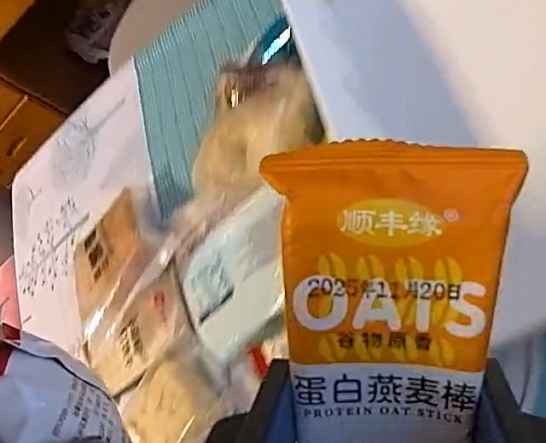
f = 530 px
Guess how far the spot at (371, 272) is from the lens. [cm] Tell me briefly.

The depth of the spot at (371, 272) is 9.8cm.

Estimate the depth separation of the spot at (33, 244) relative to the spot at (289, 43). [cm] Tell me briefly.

The difference in camera distance, the spot at (33, 244) minus the spot at (289, 43), is 15.9cm.

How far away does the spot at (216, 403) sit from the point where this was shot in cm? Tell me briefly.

The z-distance from the camera to the spot at (216, 403) is 31.5cm.

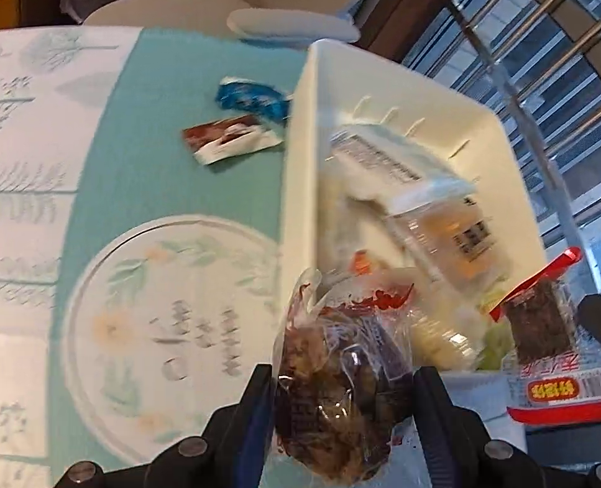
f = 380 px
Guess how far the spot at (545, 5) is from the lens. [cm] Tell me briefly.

The depth of the spot at (545, 5) is 45.4cm.

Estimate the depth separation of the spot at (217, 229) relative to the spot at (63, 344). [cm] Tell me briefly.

The difference in camera distance, the spot at (217, 229) minus the spot at (63, 344), is 8.3cm.

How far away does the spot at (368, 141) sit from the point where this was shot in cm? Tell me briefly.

The z-distance from the camera to the spot at (368, 141) is 36.6cm.

